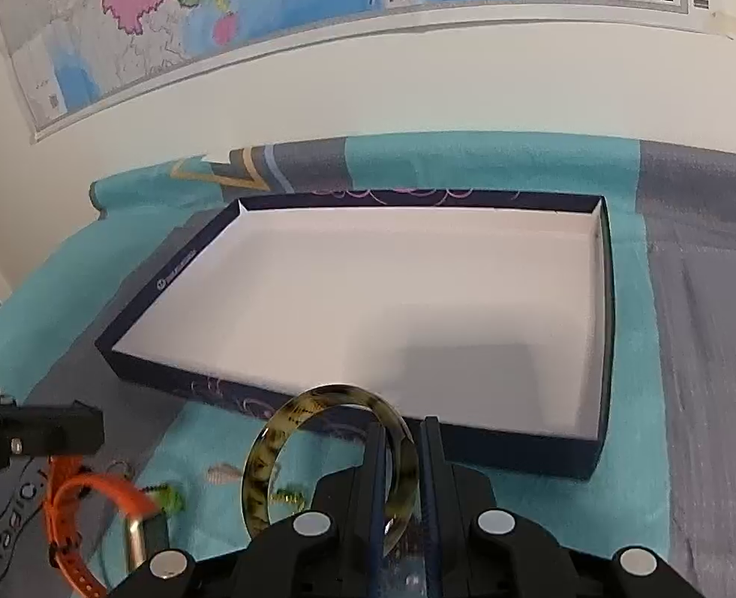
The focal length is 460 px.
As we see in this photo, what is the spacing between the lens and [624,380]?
194 millimetres

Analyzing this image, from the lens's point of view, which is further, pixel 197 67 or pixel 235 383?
pixel 197 67

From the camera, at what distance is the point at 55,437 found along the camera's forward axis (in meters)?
0.146

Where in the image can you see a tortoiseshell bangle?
(320,458)

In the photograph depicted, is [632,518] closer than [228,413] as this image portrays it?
Yes

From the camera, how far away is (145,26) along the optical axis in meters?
0.414

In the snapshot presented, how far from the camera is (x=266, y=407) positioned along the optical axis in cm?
21.5

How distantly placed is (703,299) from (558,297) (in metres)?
0.091

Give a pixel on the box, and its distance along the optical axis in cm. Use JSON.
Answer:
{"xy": [530, 450], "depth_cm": 16.0}

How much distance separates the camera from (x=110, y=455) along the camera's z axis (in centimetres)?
23.1

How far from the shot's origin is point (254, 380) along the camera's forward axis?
0.253 meters

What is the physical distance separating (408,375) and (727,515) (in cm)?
16.7

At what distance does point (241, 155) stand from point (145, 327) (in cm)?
23.4

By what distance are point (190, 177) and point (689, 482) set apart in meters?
0.537

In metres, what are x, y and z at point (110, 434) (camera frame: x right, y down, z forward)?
(-0.161, 0.081, 0.244)

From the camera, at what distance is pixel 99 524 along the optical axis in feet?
0.637

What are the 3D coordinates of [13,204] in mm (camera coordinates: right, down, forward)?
(-813, -225, 806)

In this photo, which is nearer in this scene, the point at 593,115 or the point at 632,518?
the point at 632,518

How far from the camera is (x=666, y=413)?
6.80 inches
